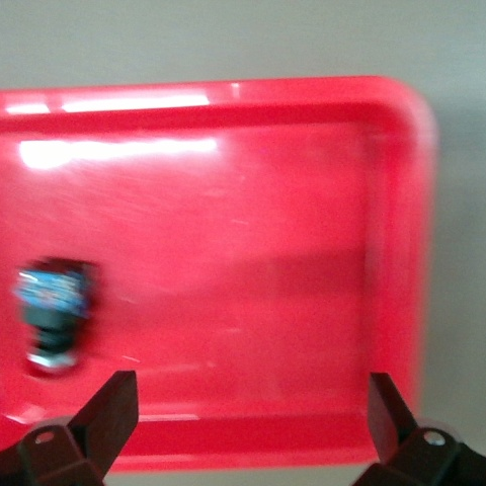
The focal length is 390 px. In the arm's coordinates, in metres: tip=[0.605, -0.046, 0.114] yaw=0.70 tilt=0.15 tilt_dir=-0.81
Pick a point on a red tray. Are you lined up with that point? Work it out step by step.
Red tray: at (250, 215)
Going straight down, the gripper lands at: (261, 297)
Error right in the image ≈ -0.006 m
Error up in the image ≈ 0.059 m
Image right, in the arm's axes = (cos(yaw), sin(yaw)) = (cos(0.70), sin(0.70)) = (0.765, 0.644)
Image up, in the arm's axes = (-sin(yaw), cos(yaw)) = (-0.644, 0.765)
Move = error right × image right + error up × image up = -0.006 × (0.765, 0.644) + 0.059 × (-0.644, 0.765) = (-0.043, 0.041) m
New position = tip + move = (0.605, -0.046) + (-0.043, 0.041) = (0.562, -0.005) m
Distance to move = √((-0.043)² + 0.041²) = 0.059 m
Lined up (within 0.02 m)? 0.059 ≥ 0.02, so no
